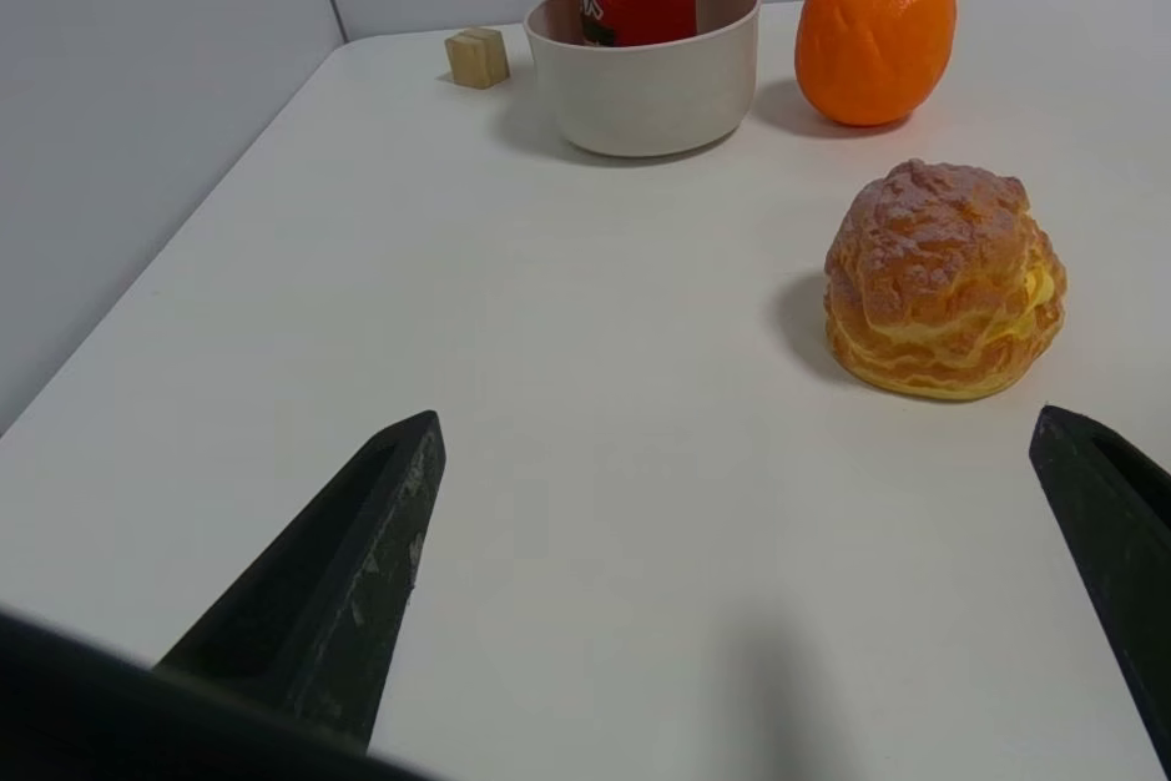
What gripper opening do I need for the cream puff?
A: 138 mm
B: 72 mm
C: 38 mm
B
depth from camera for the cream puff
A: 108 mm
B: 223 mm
B
